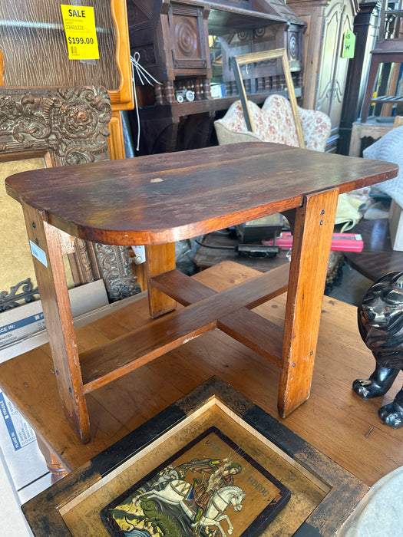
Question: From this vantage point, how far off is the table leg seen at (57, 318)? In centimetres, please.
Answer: It's about 83.1 cm away.

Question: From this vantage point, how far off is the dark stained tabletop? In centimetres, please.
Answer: It's about 81.5 cm away.

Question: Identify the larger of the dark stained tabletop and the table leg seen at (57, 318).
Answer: The dark stained tabletop is the larger one.

